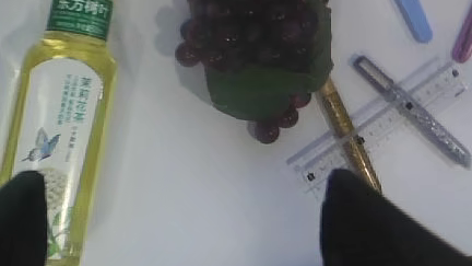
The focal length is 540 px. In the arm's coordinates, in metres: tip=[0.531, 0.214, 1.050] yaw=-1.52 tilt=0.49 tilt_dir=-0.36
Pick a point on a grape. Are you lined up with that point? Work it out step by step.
Grape: pixel (186, 55)
Where the gripper would land: (107, 142)
Gap right in the image ≈ 0.055 m
Gap up in the image ≈ 0.058 m
Image right, in the arm's axes = (cos(yaw), sin(yaw)) = (cos(-1.52), sin(-1.52)) = (0.051, -0.999)
Image up, in the arm's axes = (-sin(yaw), cos(yaw)) = (0.999, 0.051)
Move = gap right · image right + gap up · image up = 0.055 · (0.051, -0.999) + 0.058 · (0.999, 0.051) = (0.061, -0.052) m
Target = tip + move = (0.531, 0.214) + (0.061, -0.052) = (0.592, 0.162) m
Length of the move = √(0.061² + (-0.052)²) = 0.080 m
Lined up (within 0.02 m)? 0.080 ≥ 0.02, so no
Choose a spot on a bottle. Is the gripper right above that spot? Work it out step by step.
Bottle: pixel (69, 69)
Where the gripper would land: (107, 142)
Gap right in the image ≈ -0.025 m
Gap up in the image ≈ 0.045 m
Image right, in the arm's axes = (cos(yaw), sin(yaw)) = (cos(-1.52), sin(-1.52)) = (0.051, -0.999)
Image up, in the arm's axes = (-sin(yaw), cos(yaw)) = (0.999, 0.051)
Move = gap right · image right + gap up · image up = -0.025 · (0.051, -0.999) + 0.045 · (0.999, 0.051) = (0.044, 0.027) m
Target = tip + move = (0.531, 0.214) + (0.044, 0.027) = (0.575, 0.241) m
Length of the move = √(0.044² + 0.027²) = 0.052 m
Lined up (within 0.02 m)? 0.052 ≥ 0.02, so no
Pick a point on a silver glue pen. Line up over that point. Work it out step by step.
Silver glue pen: pixel (394, 94)
Where the gripper would land: (107, 142)
Gap right in the image ≈ 0.232 m
Gap up in the image ≈ 0.034 m
Image right, in the arm's axes = (cos(yaw), sin(yaw)) = (cos(-1.52), sin(-1.52)) = (0.051, -0.999)
Image up, in the arm's axes = (-sin(yaw), cos(yaw)) = (0.999, 0.051)
Move = gap right · image right + gap up · image up = 0.232 · (0.051, -0.999) + 0.034 · (0.999, 0.051) = (0.046, -0.230) m
Target = tip + move = (0.531, 0.214) + (0.046, -0.230) = (0.577, -0.016) m
Length of the move = √(0.046² + (-0.230)²) = 0.235 m
Lined up before moving (within 0.02 m)? 0.235 ≥ 0.02, so no
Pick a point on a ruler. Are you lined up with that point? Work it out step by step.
Ruler: pixel (435, 85)
Where the gripper would land: (107, 142)
Gap right in the image ≈ 0.270 m
Gap up in the image ≈ 0.041 m
Image right, in the arm's axes = (cos(yaw), sin(yaw)) = (cos(-1.52), sin(-1.52)) = (0.051, -0.999)
Image up, in the arm's axes = (-sin(yaw), cos(yaw)) = (0.999, 0.051)
Move = gap right · image right + gap up · image up = 0.270 · (0.051, -0.999) + 0.041 · (0.999, 0.051) = (0.055, -0.268) m
Target = tip + move = (0.531, 0.214) + (0.055, -0.268) = (0.586, -0.054) m
Length of the move = √(0.055² + (-0.268)²) = 0.274 m
Lined up (within 0.02 m)? 0.274 ≥ 0.02, so no
